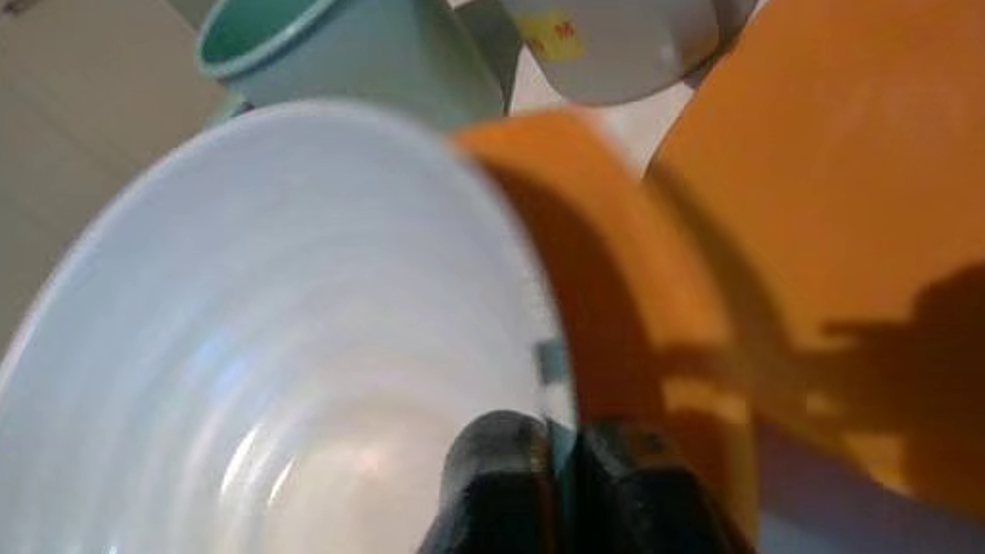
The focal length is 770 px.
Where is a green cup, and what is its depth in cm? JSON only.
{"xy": [336, 14], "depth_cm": 22.6}
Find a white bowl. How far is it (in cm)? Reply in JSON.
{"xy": [238, 384], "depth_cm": 18.4}
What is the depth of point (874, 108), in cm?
18.8
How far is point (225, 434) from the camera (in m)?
0.19
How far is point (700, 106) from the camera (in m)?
0.20
